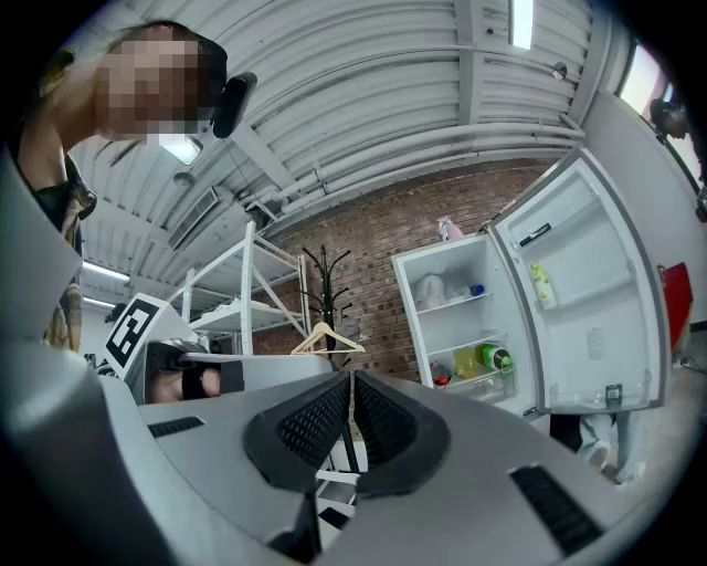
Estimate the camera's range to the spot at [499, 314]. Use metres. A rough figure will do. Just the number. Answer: 0.64
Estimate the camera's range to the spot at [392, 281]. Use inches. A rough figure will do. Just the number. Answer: 51
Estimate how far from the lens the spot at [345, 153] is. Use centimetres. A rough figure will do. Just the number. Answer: 145
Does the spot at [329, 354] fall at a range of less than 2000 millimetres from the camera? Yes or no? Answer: Yes.
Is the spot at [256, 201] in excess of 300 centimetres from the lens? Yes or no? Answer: No.
